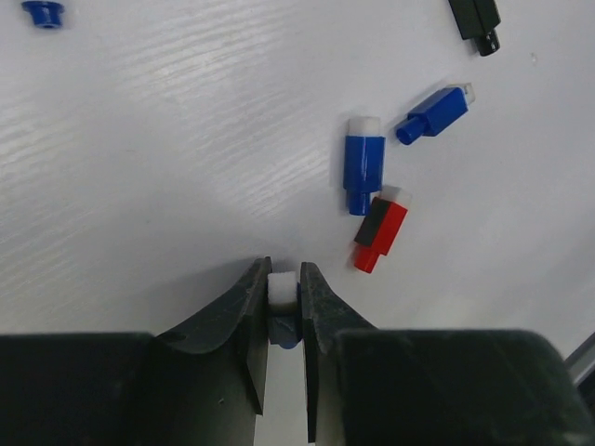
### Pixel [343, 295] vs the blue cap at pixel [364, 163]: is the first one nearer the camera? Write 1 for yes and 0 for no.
0

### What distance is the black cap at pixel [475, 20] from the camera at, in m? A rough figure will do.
Depth: 0.16 meters.

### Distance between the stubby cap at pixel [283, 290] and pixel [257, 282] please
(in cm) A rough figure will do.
My estimate is 1 centimeter.

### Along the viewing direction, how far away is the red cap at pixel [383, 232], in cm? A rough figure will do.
It's 16 centimeters away.

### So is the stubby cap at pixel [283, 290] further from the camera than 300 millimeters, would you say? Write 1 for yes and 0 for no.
0

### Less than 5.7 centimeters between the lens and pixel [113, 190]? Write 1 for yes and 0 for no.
0

